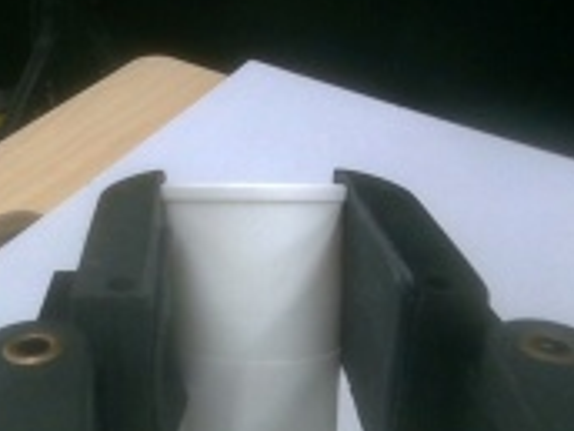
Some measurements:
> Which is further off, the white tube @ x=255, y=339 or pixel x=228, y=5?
pixel x=228, y=5
